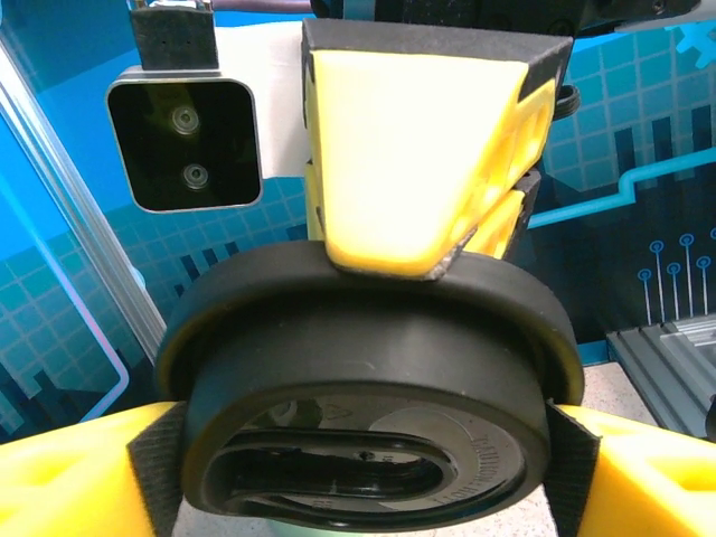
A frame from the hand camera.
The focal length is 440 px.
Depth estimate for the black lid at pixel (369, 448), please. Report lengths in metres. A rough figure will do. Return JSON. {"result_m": 0.08}
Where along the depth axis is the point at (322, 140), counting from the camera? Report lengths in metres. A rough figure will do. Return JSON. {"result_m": 0.07}
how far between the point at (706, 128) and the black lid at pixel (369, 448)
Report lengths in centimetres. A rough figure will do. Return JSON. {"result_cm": 65}
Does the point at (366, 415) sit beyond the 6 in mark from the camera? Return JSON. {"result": false}
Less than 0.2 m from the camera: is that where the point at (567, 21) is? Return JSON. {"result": true}
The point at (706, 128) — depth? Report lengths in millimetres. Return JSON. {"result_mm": 525}
